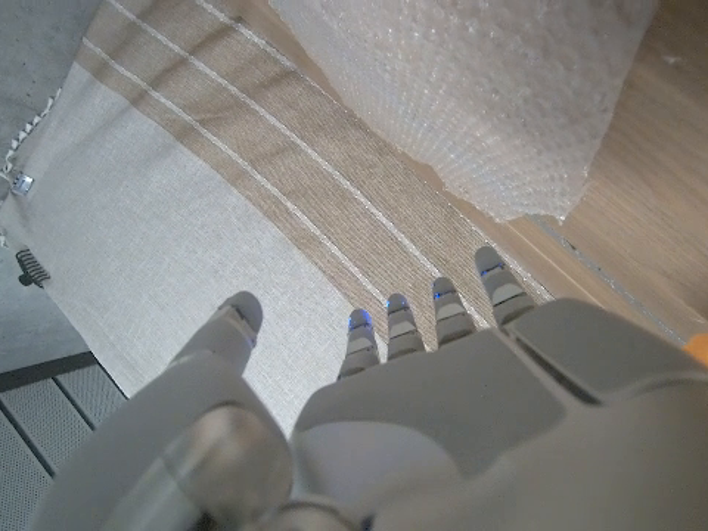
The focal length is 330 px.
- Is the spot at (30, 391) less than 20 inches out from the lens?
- no
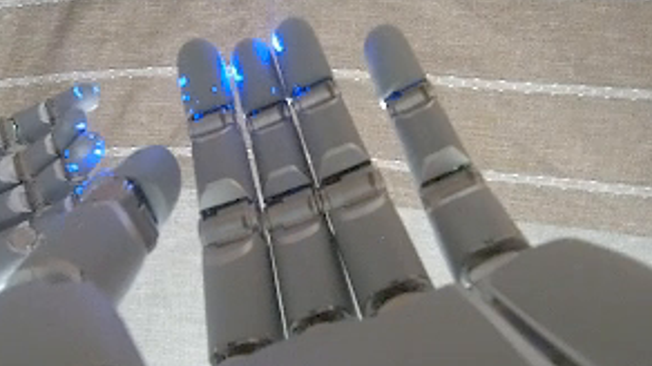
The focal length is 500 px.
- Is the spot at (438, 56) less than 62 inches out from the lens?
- yes
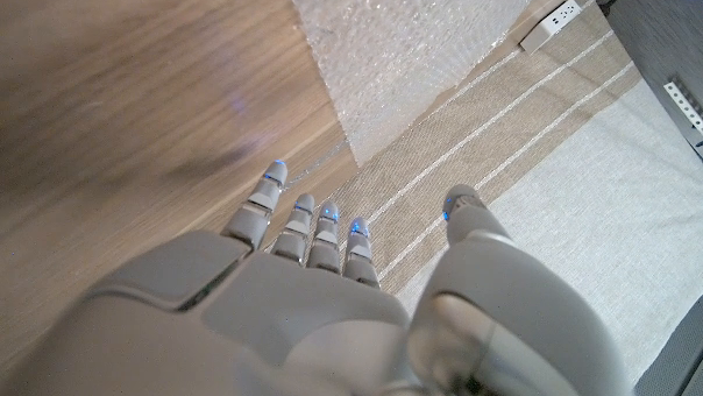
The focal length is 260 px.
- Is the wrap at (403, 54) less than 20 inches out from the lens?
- yes
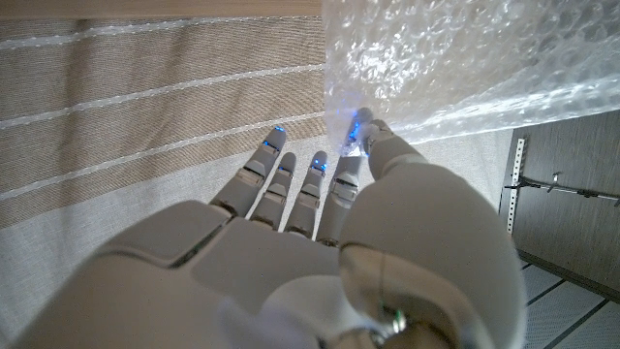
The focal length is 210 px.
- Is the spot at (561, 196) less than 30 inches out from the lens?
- no
